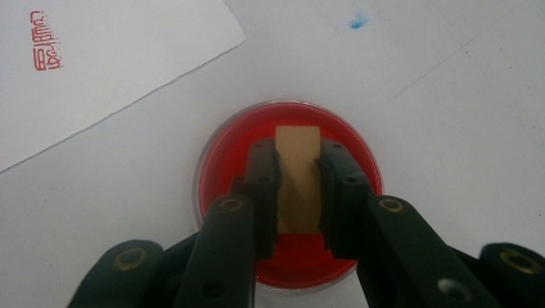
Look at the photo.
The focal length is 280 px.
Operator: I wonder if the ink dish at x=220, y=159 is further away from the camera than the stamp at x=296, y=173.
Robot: Yes.
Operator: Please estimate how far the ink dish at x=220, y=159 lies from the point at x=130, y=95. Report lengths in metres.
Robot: 0.055 metres.
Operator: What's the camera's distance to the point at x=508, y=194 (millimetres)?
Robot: 144 millimetres.
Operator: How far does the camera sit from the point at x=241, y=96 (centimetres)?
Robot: 13.6 centimetres.
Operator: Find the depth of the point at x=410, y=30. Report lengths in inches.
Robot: 6.4 inches.
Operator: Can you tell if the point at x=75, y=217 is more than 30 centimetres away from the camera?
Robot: No.
